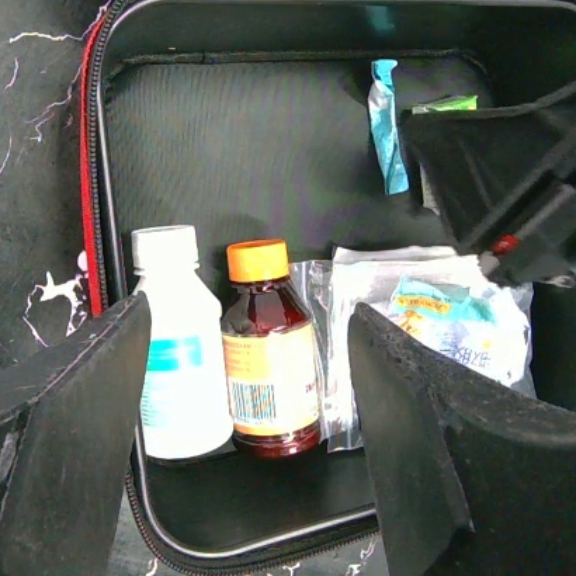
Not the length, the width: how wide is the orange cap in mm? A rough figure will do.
18 millimetres
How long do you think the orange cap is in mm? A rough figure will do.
28 millimetres
